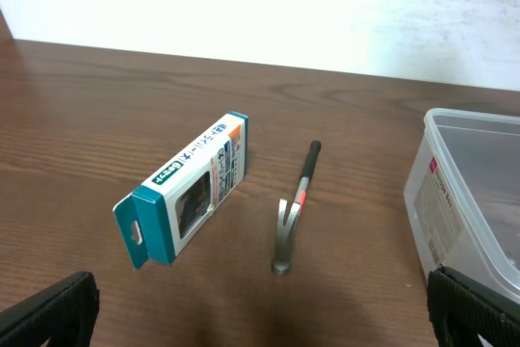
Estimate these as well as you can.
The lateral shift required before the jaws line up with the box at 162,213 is 0.079 m to the left.
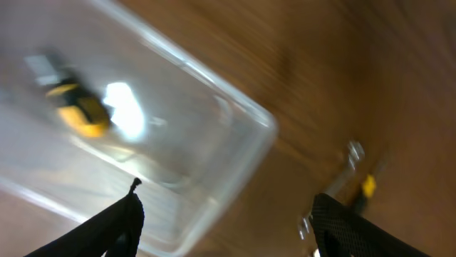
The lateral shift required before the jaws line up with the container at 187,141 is 0.053 m to the left.
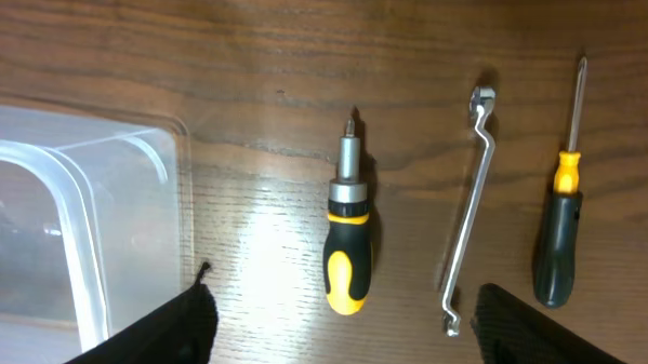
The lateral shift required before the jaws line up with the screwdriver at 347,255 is 0.002 m to the right.
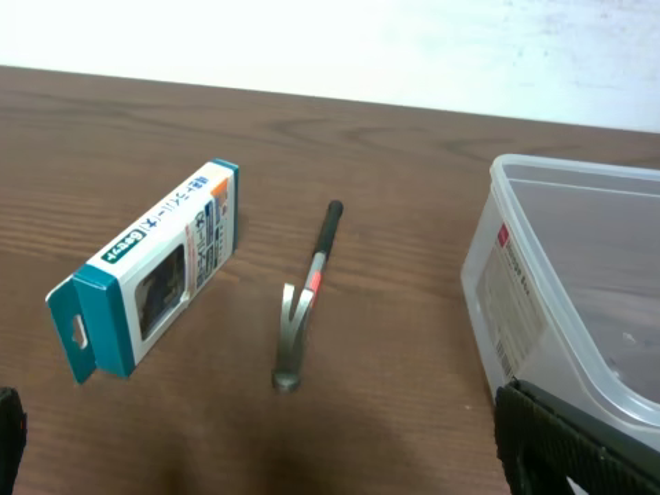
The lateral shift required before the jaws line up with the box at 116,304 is 0.079 m to the left.
